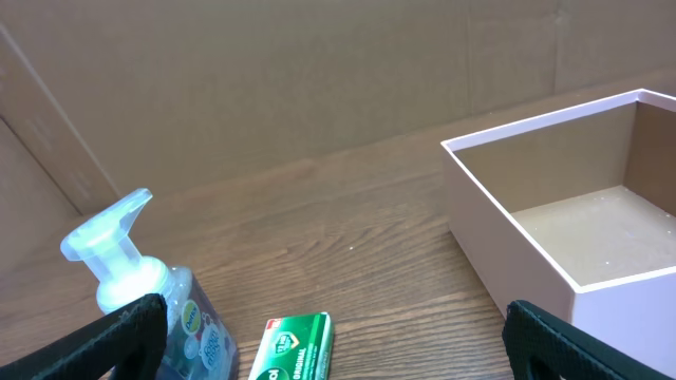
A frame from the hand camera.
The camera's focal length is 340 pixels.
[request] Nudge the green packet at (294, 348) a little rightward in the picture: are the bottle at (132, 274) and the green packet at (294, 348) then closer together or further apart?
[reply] Further apart.
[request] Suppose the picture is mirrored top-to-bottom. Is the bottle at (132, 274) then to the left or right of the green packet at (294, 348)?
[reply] Left.
